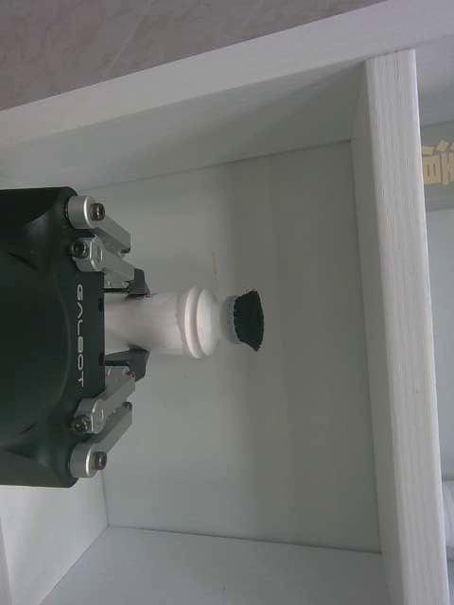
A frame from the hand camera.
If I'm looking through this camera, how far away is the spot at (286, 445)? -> 22.6 cm
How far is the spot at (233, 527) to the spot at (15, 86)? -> 35.0 cm
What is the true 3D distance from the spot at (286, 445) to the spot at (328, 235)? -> 14.4 cm
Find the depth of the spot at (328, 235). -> 20.5 cm
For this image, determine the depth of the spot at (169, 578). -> 21.4 cm
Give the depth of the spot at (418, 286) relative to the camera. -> 11.9 cm
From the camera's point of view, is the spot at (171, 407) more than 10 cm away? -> yes
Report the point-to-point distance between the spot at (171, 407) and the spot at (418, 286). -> 19.1 cm
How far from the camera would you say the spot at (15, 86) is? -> 22.2 cm
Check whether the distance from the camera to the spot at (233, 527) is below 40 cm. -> yes
